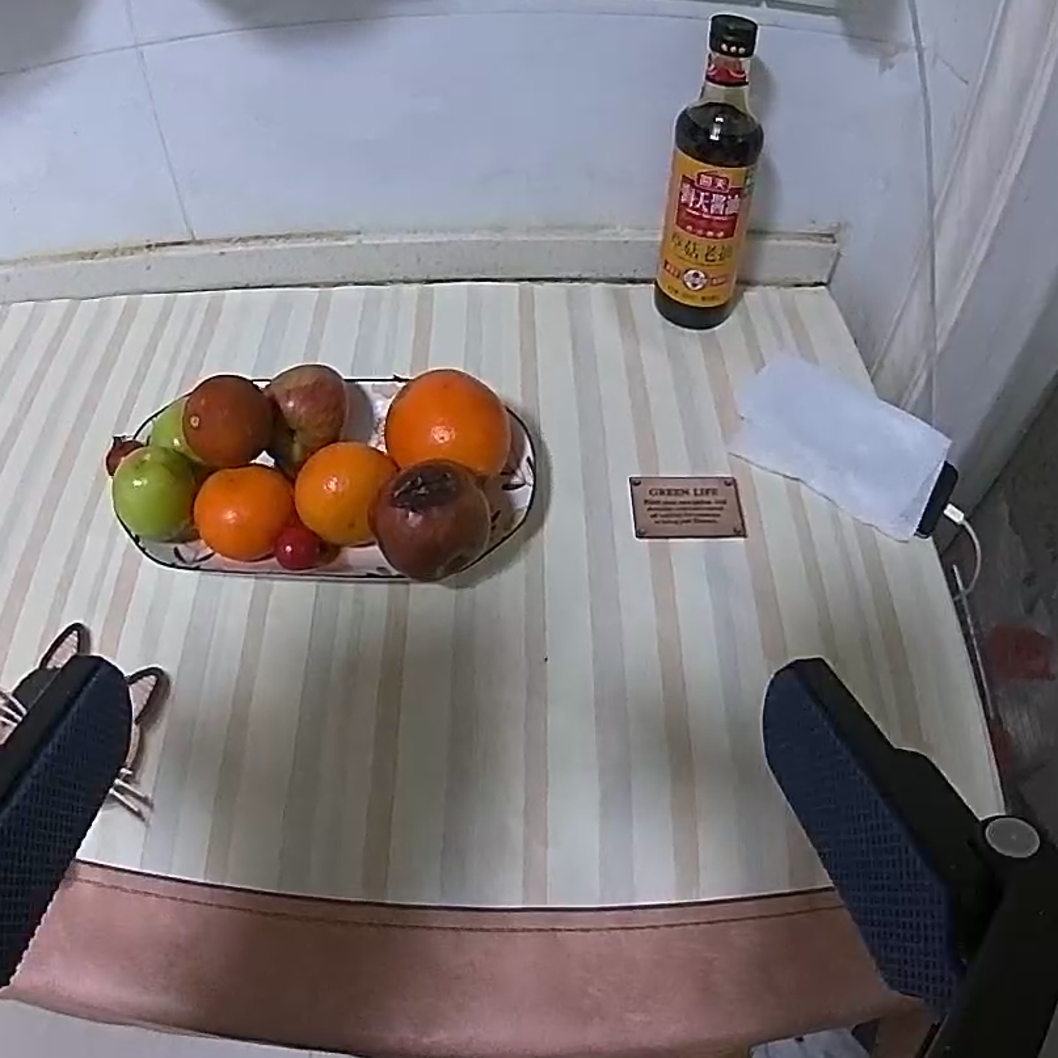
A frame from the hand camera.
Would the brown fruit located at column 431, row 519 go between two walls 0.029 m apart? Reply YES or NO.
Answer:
NO
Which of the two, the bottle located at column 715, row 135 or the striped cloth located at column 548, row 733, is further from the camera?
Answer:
bottle
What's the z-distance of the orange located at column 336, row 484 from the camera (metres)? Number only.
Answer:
0.461
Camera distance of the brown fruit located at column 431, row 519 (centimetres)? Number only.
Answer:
41.9
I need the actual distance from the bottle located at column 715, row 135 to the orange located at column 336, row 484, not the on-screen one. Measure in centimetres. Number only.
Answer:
34.0
